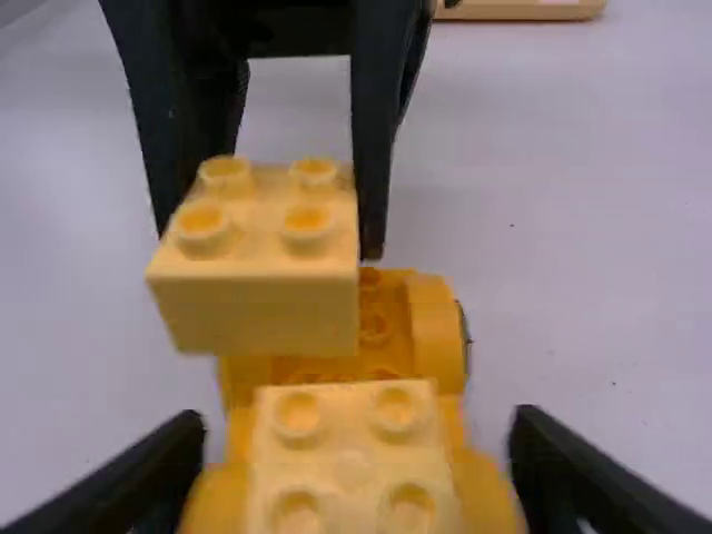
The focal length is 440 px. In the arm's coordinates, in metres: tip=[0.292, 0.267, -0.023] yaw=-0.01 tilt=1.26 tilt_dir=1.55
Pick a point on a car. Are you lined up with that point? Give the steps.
Car: at (436, 335)
Spot straight below the gripper: (360, 432)
Error right in the picture ~ 0.017 m
Error up in the picture ~ 0.015 m
Picture right, in the arm's axes = (cos(yaw), sin(yaw)) = (cos(-0.01), sin(-0.01)) = (1.000, -0.010)
Picture up, in the arm's axes = (-sin(yaw), cos(yaw)) = (0.010, 1.000)
Move = error right * picture right + error up * picture up = 0.017 * (1.000, -0.010) + 0.015 * (0.010, 1.000) = (0.017, 0.015) m
Target = tip + move = (0.292, 0.267) + (0.017, 0.015) = (0.309, 0.282) m
Length of the move = sqrt(0.017**2 + 0.015**2) = 0.023 m
Lined up (within 0.02 m)? 0.023 >= 0.02, so no
